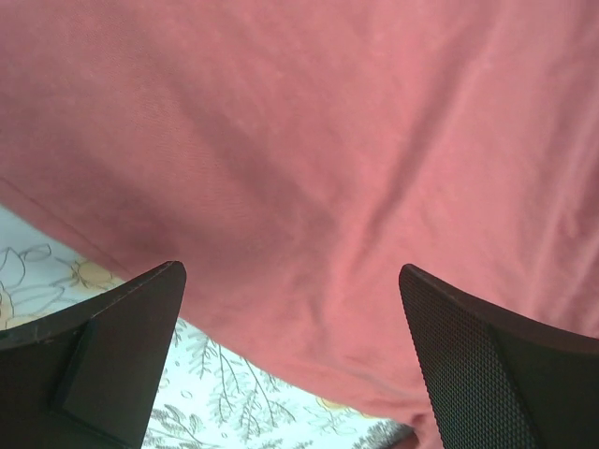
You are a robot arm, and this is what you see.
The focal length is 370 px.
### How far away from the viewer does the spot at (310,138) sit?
approximately 161 millimeters

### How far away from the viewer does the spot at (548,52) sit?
approximately 187 millimeters

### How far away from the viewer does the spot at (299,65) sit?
approximately 146 millimeters

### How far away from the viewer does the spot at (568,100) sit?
approximately 206 millimeters

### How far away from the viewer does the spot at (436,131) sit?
approximately 183 millimeters

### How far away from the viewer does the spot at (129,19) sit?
approximately 120 millimeters

